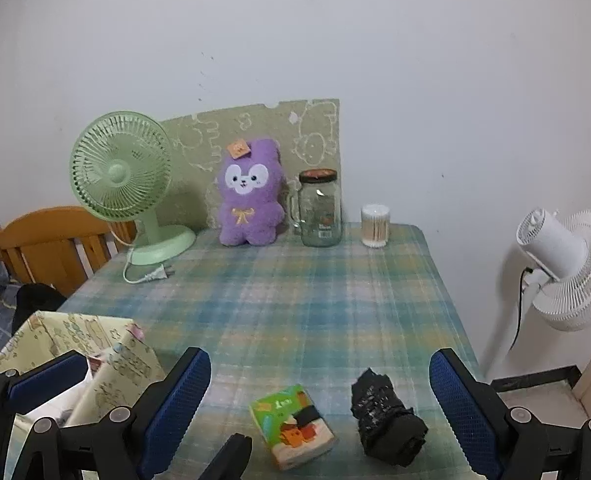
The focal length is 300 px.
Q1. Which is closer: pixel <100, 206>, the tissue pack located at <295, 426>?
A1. tissue pack located at <295, 426>

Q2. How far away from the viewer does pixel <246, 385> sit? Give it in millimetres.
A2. 305

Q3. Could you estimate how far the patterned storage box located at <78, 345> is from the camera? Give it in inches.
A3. 11.5

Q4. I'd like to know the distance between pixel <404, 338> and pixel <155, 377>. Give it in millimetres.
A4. 297

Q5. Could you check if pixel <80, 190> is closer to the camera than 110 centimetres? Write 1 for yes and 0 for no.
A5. 1

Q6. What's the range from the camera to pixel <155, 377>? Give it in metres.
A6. 0.280

